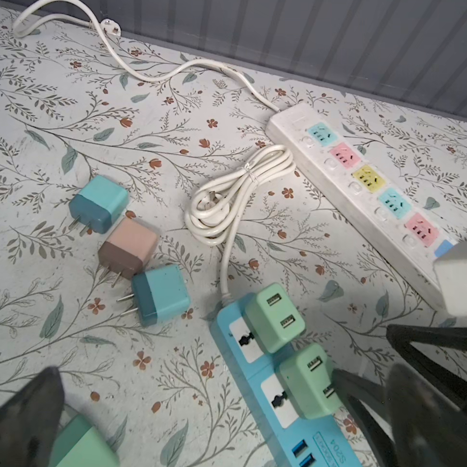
In the image, the sideways direction away from the teal power strip near [308, 445] for the gripper is left.
If the robot picked up the white power strip near [411, 240], it would carry it to the plug near [305, 372] by moving it to the left in the frame.
the depth move for the teal power strip near [308, 445] to reach the white power strip near [411, 240], relative to the camera, is farther
To reach the pale blue rounded-square socket block near [99, 204], the white power strip near [411, 240] would have to move horizontally in the image, toward the left.
